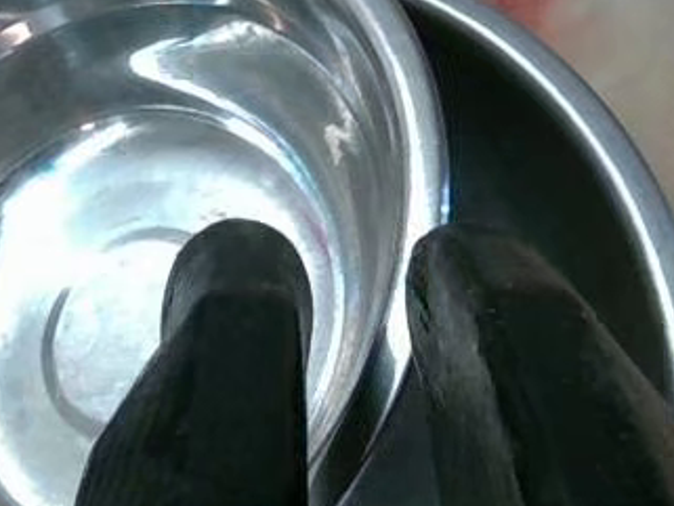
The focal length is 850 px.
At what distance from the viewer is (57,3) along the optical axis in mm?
161

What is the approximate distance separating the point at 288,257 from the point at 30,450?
9.6cm

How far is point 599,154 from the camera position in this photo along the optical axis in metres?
0.145

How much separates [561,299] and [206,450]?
1.41 inches

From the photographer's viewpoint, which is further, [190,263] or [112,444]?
[190,263]

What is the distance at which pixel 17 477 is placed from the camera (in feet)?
0.522

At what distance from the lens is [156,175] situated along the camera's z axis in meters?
0.172

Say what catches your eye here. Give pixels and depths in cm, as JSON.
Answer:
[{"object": "steel bowl", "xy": [9, 290], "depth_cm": 17.4}]

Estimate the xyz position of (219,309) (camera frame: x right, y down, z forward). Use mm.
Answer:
(-11, 5, 78)

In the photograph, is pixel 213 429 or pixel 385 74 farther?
pixel 385 74

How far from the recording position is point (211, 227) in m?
0.097

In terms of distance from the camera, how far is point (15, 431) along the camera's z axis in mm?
164

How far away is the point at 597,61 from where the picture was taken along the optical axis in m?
0.174

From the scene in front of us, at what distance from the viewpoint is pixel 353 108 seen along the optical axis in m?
0.140

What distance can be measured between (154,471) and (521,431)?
28 millimetres

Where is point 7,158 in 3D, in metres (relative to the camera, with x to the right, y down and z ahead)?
(-0.071, -0.020, 0.176)

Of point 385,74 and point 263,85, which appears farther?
point 263,85
